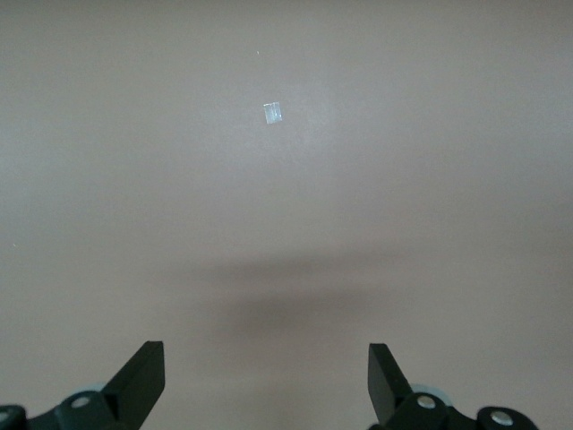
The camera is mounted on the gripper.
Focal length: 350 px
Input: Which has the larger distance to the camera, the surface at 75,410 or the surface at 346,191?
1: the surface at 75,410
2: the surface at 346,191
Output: 2
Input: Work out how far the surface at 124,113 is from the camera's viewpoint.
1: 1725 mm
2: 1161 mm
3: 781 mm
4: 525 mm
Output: 4
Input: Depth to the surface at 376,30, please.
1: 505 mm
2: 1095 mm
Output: 1
